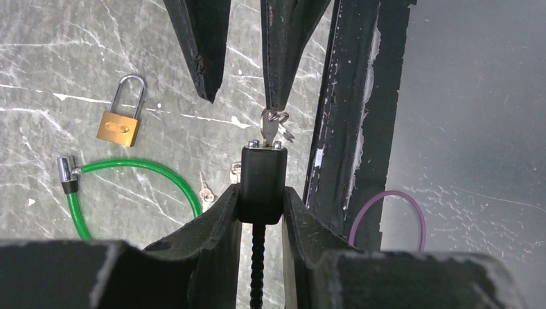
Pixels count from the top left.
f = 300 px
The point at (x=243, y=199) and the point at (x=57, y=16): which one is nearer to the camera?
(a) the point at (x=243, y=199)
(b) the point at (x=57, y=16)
(a)
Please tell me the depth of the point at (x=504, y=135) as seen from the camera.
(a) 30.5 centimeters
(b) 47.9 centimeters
(b)
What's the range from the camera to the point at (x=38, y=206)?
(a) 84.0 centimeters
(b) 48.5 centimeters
(b)
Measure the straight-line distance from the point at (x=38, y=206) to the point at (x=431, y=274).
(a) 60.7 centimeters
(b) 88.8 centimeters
(a)
